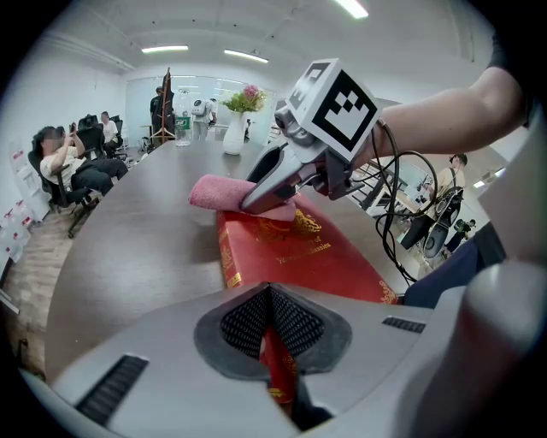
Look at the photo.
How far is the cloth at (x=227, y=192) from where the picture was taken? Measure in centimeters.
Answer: 15.6 cm
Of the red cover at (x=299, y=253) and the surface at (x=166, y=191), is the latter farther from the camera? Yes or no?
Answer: yes
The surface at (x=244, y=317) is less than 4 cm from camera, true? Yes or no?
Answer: no
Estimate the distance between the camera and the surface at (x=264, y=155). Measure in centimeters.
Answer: 17.4 cm
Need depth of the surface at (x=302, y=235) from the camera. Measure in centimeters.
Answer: 17.3 cm
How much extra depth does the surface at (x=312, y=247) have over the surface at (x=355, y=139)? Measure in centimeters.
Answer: 6.6 cm
